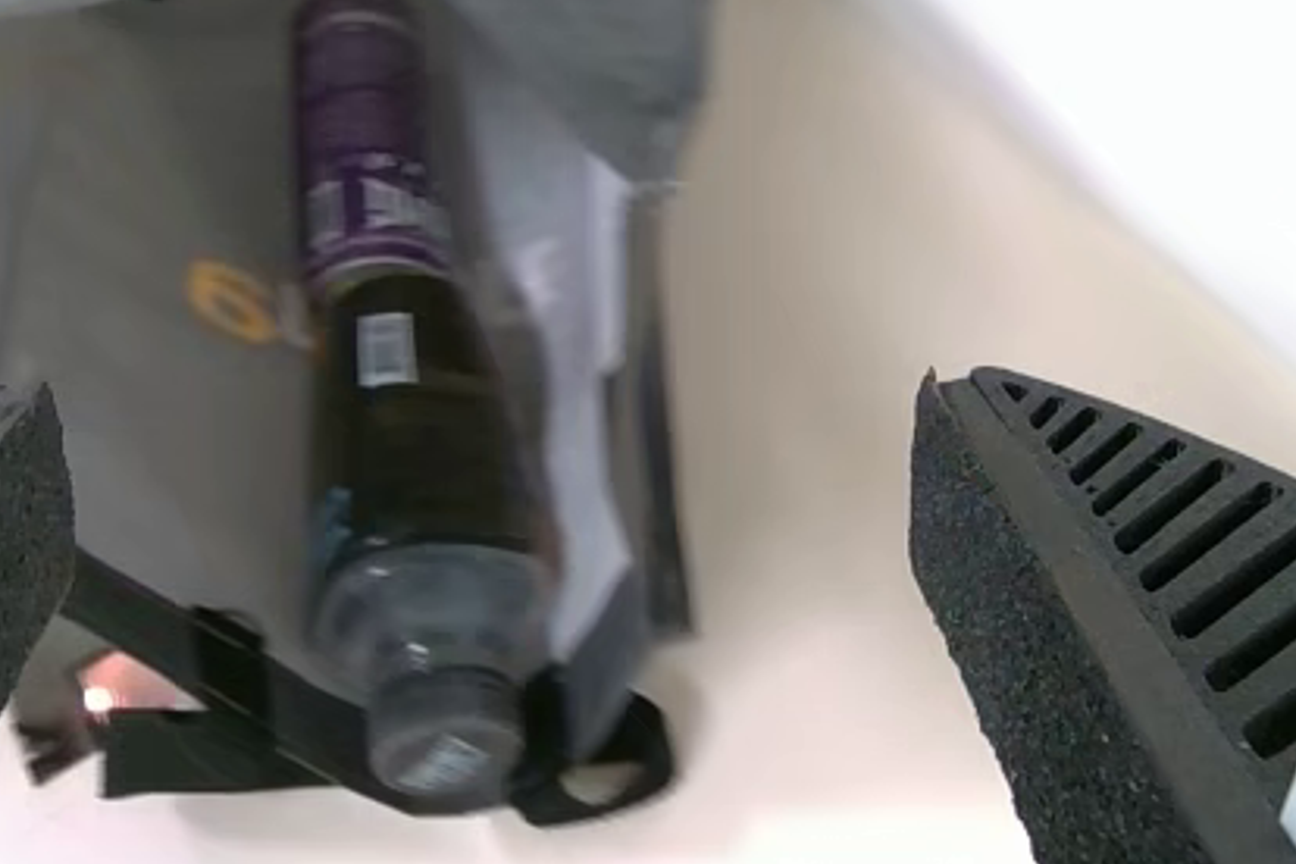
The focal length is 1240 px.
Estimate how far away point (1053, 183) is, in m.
0.491
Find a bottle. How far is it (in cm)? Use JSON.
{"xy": [427, 590], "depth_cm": 34.7}
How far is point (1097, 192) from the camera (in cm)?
47.9
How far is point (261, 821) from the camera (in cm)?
37.5
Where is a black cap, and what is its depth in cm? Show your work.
Pixel: (446, 737)
Edge pixels: (370, 735), (524, 735)
Span in pixels = 524 - 370 = 154 px
True span ≈ 4.1 cm
Depth = focal length × true span / span in pixels = 1240 × 4.1 / 154 = 33.0 cm
